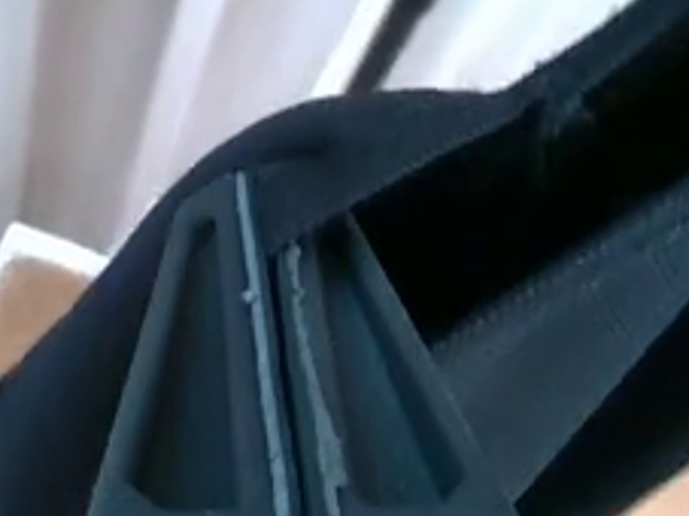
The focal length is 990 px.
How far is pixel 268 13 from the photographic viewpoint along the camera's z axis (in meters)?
0.998

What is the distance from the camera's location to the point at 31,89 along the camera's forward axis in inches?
37.85

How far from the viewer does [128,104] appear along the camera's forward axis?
0.997m

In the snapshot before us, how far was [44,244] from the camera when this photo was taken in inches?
49.24

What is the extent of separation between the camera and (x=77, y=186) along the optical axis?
113.5 centimetres

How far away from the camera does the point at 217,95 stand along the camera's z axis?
1.094m

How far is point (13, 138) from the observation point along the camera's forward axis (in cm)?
102.0

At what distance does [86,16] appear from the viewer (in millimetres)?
881
